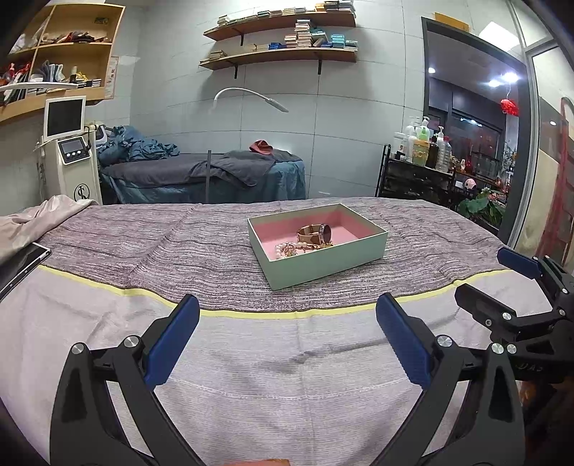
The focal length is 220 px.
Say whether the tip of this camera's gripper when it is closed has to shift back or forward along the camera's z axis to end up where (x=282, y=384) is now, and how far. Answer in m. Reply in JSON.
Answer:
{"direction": "forward", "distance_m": 0.031}

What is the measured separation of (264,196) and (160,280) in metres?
0.799

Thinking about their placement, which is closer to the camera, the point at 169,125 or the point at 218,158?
the point at 218,158

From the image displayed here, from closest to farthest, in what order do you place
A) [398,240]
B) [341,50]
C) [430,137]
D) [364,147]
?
1. [398,240]
2. [430,137]
3. [341,50]
4. [364,147]

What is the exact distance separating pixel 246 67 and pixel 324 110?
74.8cm

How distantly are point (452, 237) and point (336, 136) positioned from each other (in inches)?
45.82

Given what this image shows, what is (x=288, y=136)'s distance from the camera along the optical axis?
1.505m

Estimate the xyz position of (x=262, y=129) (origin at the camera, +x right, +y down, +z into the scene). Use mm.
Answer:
(-184, -777, 1550)

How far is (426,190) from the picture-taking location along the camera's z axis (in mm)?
878

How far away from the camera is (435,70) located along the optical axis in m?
2.581

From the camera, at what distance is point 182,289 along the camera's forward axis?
0.276 meters

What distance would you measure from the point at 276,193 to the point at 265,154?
207 millimetres

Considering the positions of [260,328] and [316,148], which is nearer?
[260,328]

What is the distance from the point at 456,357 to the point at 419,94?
63.49 inches

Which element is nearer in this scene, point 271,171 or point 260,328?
point 260,328

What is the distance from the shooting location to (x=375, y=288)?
0.945ft

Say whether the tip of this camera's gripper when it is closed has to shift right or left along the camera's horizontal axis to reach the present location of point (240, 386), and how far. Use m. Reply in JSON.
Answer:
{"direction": "left", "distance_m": 0.040}

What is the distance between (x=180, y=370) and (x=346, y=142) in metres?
1.518

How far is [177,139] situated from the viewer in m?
1.844

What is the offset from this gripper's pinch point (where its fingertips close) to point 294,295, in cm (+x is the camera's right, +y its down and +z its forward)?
(1.0, 5.0, 15.2)

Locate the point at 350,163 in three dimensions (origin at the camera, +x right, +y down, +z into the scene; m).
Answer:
(0.442, -0.471, 1.429)

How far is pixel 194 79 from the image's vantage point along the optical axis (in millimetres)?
1555

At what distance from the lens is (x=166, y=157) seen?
5.139ft

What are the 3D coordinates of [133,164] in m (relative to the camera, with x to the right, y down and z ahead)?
(-1.144, -0.504, 1.311)

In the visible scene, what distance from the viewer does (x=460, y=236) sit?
1.470 feet

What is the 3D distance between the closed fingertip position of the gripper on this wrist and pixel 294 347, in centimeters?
11.1

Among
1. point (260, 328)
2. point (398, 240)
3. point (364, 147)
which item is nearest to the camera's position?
point (260, 328)
